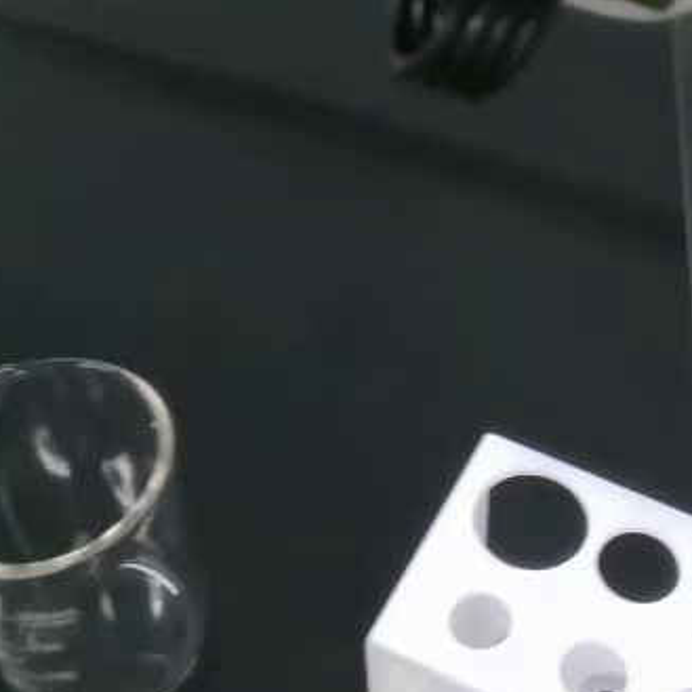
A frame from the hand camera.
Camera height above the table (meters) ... 0.388
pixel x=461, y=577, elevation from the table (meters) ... 0.090
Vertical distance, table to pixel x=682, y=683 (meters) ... 0.091
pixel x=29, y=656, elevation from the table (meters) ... 0.049
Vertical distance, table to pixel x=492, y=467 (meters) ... 0.090
